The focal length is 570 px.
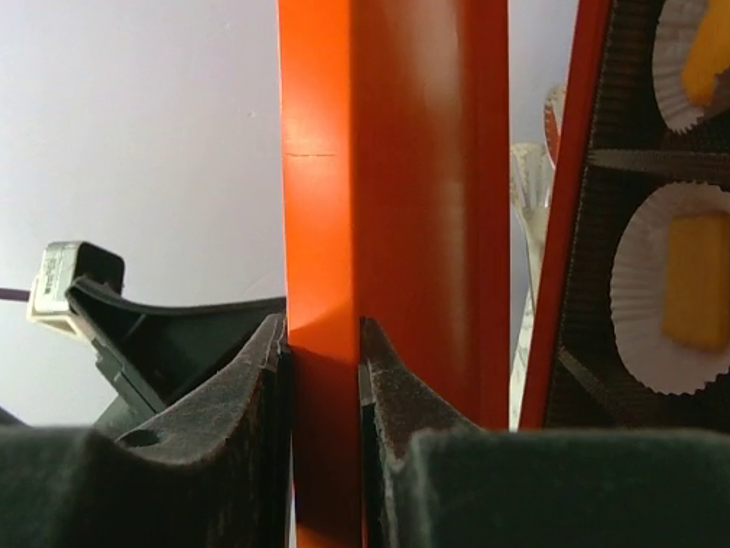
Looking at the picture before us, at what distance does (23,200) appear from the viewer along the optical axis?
1.678 feet

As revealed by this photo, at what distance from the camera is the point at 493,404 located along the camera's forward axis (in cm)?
28.5

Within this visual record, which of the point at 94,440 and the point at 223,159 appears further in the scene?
the point at 223,159

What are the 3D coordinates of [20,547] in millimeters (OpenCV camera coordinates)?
(-18, 15, 30)

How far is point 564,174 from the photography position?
0.957 ft

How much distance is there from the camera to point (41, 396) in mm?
583

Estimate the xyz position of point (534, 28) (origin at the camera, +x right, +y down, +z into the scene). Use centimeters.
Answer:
(14.0, -20.4, 46.4)

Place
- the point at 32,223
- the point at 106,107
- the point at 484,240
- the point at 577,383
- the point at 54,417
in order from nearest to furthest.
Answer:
the point at 484,240, the point at 577,383, the point at 106,107, the point at 32,223, the point at 54,417

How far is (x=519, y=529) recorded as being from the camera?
0.100 ft

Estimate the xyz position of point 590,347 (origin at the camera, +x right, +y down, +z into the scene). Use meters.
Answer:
(0.117, 0.038, 0.296)

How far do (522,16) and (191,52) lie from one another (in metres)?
0.278

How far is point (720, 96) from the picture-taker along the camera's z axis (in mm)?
215

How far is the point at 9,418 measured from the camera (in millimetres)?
281

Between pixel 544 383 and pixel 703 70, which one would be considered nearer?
pixel 703 70

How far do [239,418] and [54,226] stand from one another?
1.713ft

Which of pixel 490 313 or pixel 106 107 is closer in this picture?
pixel 490 313

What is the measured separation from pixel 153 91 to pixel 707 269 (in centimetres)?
43.5

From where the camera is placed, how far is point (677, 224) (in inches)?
10.14

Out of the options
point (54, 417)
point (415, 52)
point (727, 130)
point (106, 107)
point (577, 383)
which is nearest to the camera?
point (415, 52)

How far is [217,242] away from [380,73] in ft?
1.323

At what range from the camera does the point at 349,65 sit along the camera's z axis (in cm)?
10.2

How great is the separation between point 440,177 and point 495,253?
0.289ft

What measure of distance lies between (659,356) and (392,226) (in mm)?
164
